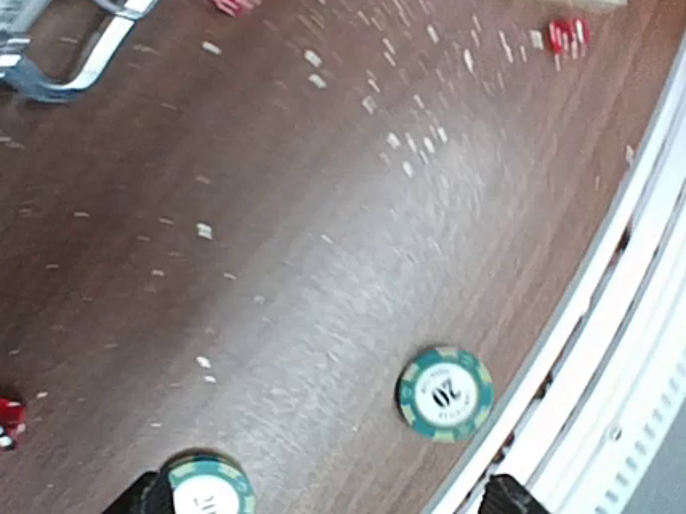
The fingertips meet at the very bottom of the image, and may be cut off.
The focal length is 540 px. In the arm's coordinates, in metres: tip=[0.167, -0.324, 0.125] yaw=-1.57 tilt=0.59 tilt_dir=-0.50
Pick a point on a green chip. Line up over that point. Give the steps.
Green chip: at (210, 500)
Spot straight below the gripper: (237, 383)
Offset right in the picture ≈ -0.012 m
Offset up in the picture ≈ -0.047 m
Picture right, in the arm's axes = (cos(yaw), sin(yaw)) = (cos(-1.57), sin(-1.57)) = (0.001, -1.000)
Picture up, in the arm's axes = (-sin(yaw), cos(yaw)) = (1.000, 0.001)
Move = offset right × picture right + offset up × picture up = -0.012 × (0.001, -1.000) + (-0.047) × (1.000, 0.001) = (-0.047, 0.012) m
New position = tip + move = (0.167, -0.324) + (-0.047, 0.012) = (0.120, -0.312) m
Distance to move = √((-0.047)² + 0.012²) = 0.049 m
Lined up before moving (within 0.02 m)? 0.049 ≥ 0.02, so no
